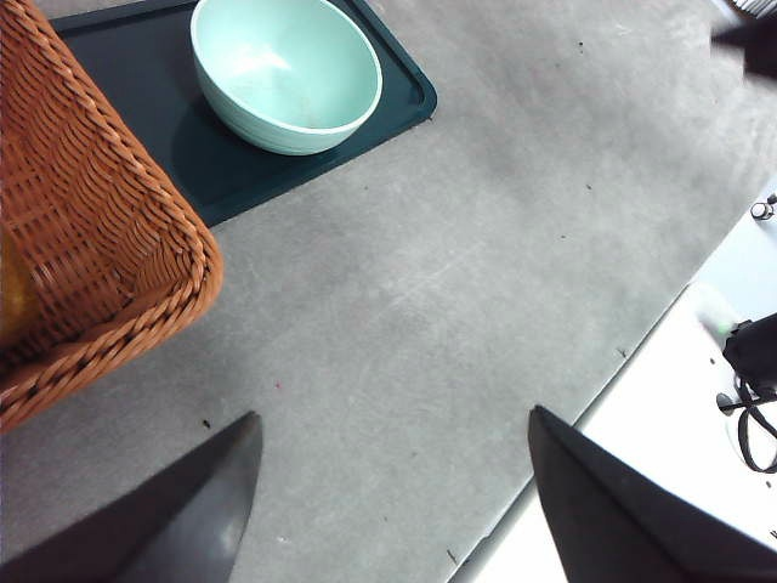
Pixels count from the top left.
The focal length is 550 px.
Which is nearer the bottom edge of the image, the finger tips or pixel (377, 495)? Pixel (377, 495).
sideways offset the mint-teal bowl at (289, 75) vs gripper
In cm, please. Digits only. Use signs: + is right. -8.0
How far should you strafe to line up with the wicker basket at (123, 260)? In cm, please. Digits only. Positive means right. -14.6
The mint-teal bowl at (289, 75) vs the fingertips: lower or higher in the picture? Higher.
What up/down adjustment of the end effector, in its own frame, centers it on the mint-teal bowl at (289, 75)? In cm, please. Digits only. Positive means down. -7.8
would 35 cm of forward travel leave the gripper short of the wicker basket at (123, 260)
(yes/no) No.
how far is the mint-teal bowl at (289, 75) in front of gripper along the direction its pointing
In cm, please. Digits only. 32.8
